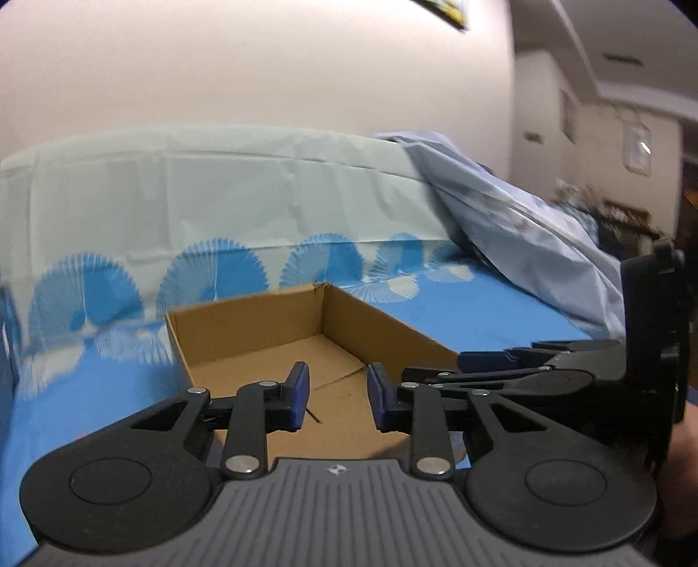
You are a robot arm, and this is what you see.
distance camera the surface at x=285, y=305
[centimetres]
It's 53.6 cm away.

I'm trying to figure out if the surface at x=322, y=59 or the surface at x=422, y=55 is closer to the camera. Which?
The surface at x=322, y=59 is closest.

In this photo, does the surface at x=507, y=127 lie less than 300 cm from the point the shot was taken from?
yes

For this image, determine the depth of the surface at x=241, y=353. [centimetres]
Roughly 51.8 cm from the viewpoint.

